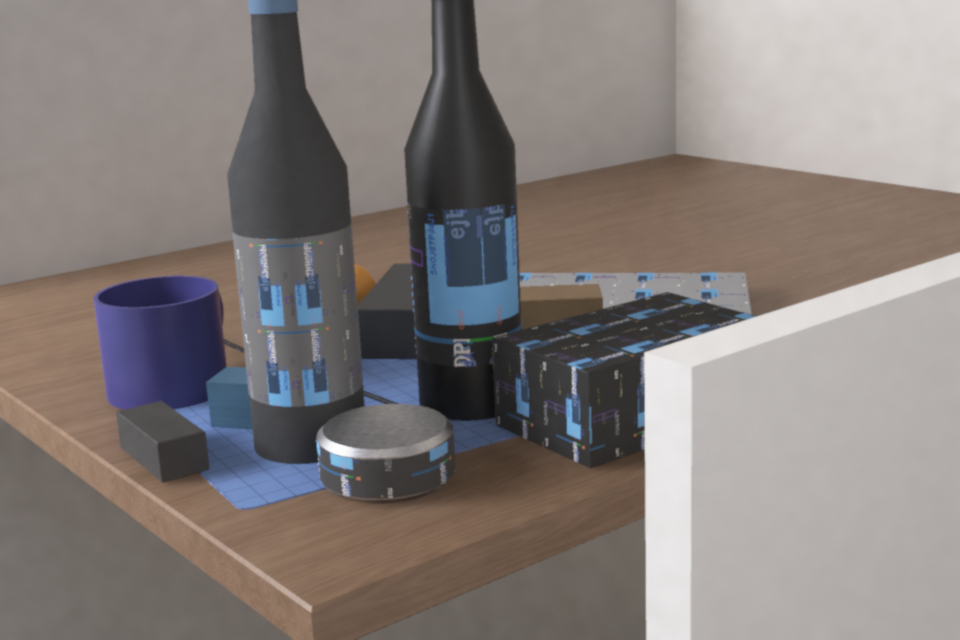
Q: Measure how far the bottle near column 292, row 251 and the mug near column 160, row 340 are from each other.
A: roughly 7.3 inches
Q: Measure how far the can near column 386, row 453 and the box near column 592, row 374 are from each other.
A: roughly 5.4 inches
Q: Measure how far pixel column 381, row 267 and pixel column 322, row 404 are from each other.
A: roughly 20.2 inches
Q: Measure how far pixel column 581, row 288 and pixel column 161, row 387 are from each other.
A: roughly 13.1 inches
